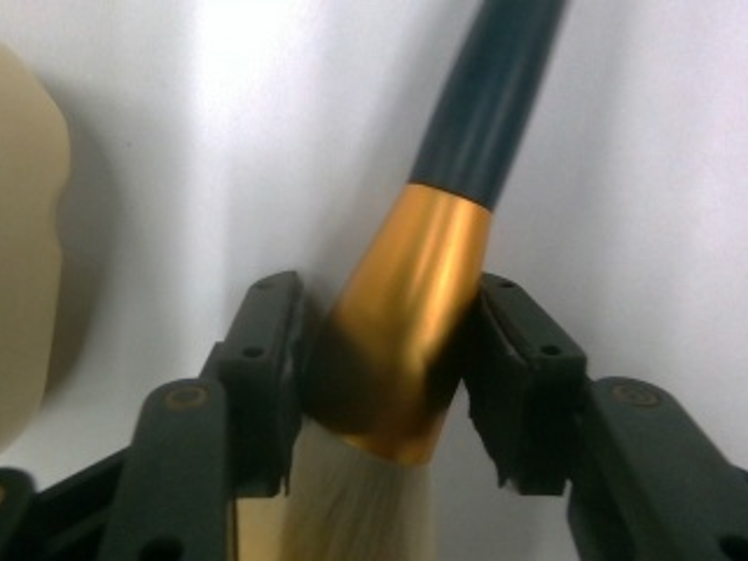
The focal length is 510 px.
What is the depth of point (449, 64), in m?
0.102
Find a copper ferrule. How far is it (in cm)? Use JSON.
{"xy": [375, 391], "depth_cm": 7.8}
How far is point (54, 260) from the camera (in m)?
0.103
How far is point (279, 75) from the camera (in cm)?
10.1
